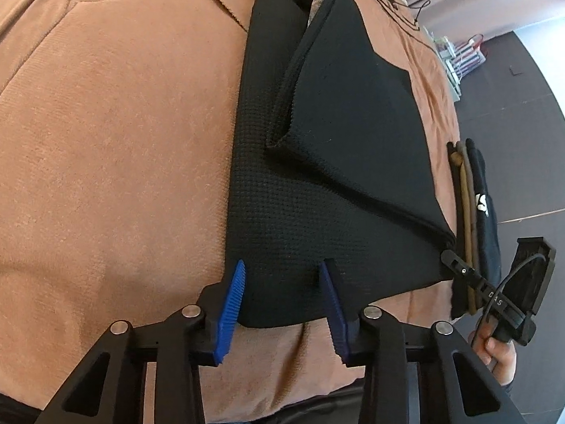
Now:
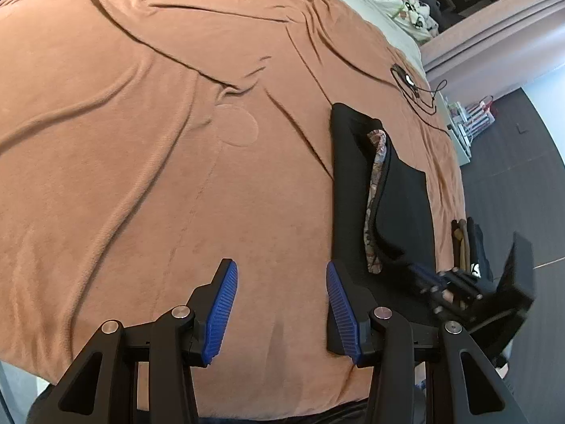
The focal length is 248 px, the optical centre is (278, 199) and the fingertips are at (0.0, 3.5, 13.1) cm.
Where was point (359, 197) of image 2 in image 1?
[292, 50]
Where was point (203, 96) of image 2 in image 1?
out of view
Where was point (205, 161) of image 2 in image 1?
[45, 23]
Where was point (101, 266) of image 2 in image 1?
out of view
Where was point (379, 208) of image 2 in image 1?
[314, 49]
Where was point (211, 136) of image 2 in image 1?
out of view
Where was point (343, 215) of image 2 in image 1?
[259, 69]
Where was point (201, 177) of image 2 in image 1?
[32, 39]
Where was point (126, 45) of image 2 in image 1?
out of view
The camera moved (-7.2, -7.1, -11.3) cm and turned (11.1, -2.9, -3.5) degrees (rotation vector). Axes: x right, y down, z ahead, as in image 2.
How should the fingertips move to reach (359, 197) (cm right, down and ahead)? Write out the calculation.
In image 1: (292, 50)
Lens distortion: too large to triangulate
Depth by eye ≈ 29.3 cm
Right of the camera ≈ 9.8 cm
Down from the camera ≈ -0.1 cm
Offset = (right, down, depth) − fingertips = (9.8, -0.1, 29.3) − (0.0, 3.5, 13.1) = (9.8, -3.6, 16.2) cm
Between the fingers? no
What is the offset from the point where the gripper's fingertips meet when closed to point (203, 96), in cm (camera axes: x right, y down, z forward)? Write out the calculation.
In image 1: out of view, so can't triangulate
Depth by eye ≈ 22.8 cm
Right of the camera ≈ -7.6 cm
Down from the camera ≈ -10.4 cm
Offset = (right, down, depth) − fingertips = (-7.6, -10.4, 22.8) − (0.0, 3.5, 13.1) = (-7.6, -13.9, 9.7) cm
Between the fingers? no
